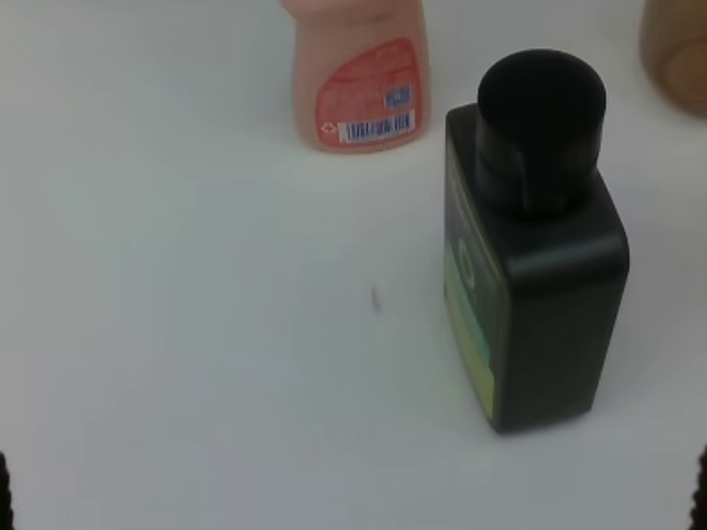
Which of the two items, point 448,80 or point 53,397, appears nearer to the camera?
point 53,397

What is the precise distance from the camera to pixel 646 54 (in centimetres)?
45.0

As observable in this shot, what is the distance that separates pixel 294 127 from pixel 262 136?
0.047 feet

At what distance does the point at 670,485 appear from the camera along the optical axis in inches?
14.71

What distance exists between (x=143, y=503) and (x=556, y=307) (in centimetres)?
16.2

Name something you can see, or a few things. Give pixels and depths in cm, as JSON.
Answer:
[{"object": "pump bottle", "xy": [532, 264], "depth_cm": 29.0}]

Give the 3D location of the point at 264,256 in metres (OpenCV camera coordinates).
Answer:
(-0.035, -0.003, 0.428)

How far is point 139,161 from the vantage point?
0.46 meters

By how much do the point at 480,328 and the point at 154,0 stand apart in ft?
0.83

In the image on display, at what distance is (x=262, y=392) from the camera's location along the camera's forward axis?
1.302 feet

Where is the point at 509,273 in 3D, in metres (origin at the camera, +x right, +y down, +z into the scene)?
(0.041, 0.002, 0.292)

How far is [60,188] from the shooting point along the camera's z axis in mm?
449

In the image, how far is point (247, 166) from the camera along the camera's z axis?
1.482 feet

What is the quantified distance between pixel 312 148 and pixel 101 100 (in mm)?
98

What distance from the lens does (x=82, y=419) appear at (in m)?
0.39

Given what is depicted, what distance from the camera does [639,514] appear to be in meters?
0.37

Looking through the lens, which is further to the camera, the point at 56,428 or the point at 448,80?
the point at 448,80
